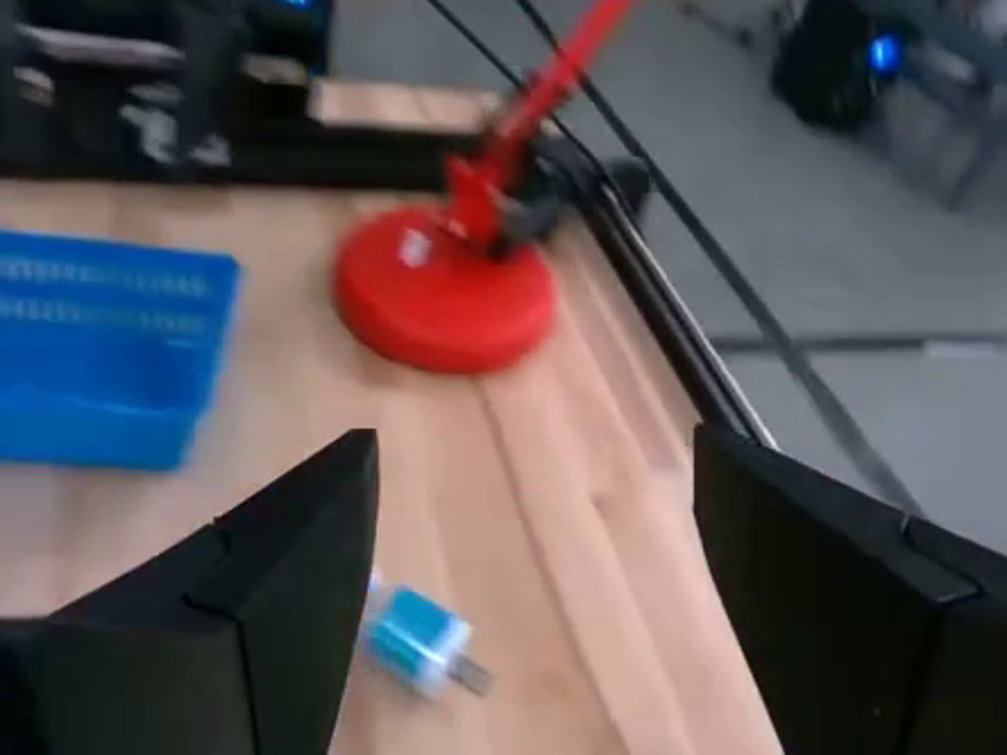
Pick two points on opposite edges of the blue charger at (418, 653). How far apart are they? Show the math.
Real span ≈ 3.4 cm
Edges: (401, 682), (446, 607)
Span in the image = √((446 − 401)² + (682 − 607)²) = 87 px
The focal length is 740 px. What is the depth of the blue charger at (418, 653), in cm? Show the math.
Depth = focal length × real span / span in the image = 740 × 3.4 / 87 = 28.9 cm
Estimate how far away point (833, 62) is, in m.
2.899
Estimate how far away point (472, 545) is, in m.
0.359
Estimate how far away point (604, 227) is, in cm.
57.7
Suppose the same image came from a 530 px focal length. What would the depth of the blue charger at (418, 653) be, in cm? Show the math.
Depth = focal length × real span / span in the image = 530 × 3.4 / 87 = 20.7 cm
